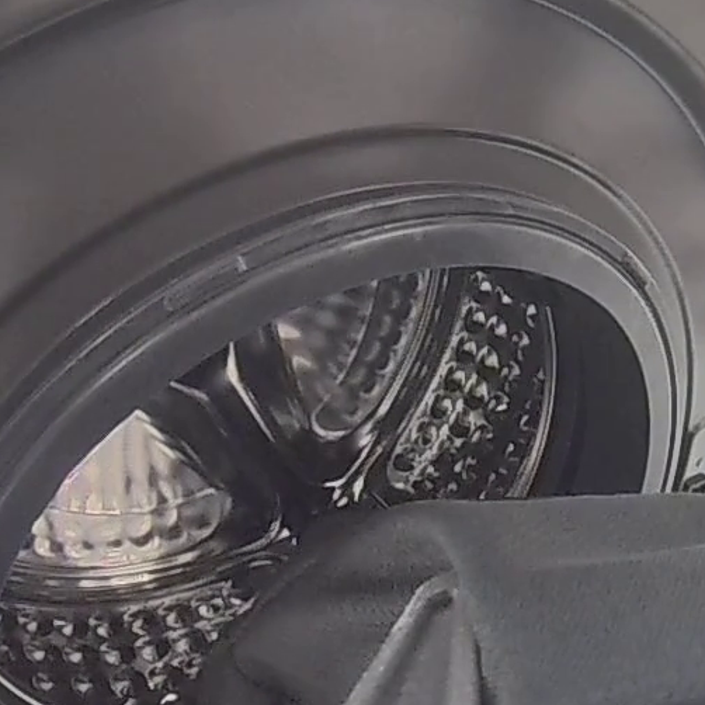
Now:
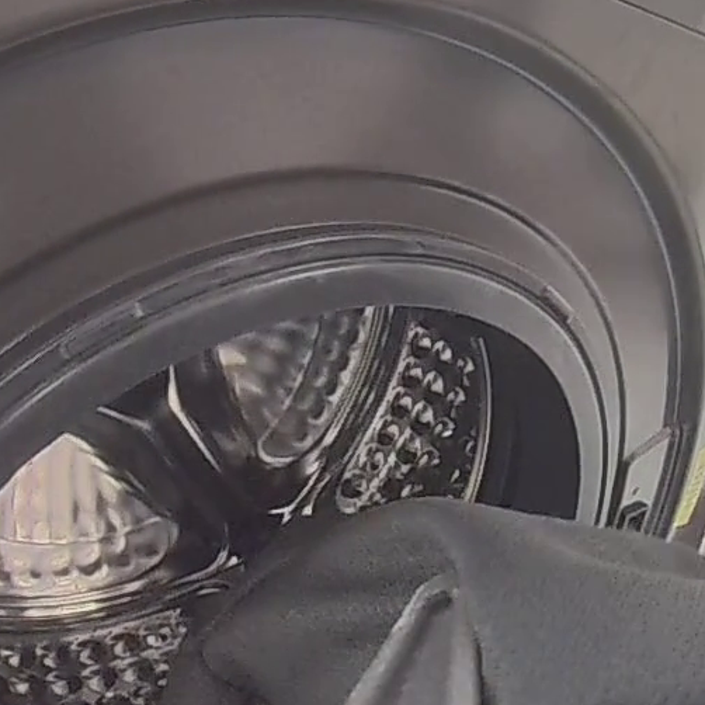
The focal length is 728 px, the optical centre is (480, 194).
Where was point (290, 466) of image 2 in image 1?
[342, 439]
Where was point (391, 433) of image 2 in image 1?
[444, 407]
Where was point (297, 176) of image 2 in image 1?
[393, 134]
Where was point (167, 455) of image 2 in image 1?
[224, 427]
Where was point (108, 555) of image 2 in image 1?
[160, 527]
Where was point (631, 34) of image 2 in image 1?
out of view
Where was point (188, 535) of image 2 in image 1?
[241, 507]
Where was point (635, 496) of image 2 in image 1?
[698, 468]
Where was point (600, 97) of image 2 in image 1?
[681, 63]
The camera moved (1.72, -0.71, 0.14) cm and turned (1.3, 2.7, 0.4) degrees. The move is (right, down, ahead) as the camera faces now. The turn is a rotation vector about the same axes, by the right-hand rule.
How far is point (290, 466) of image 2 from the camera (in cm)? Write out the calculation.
Match in image 1: (342, 439)
Lens distortion: too large to triangulate
Estimated depth: about 59.2 cm
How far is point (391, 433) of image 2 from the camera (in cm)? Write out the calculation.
Match in image 1: (444, 407)
Lens distortion: too large to triangulate
Estimated depth: about 60.4 cm
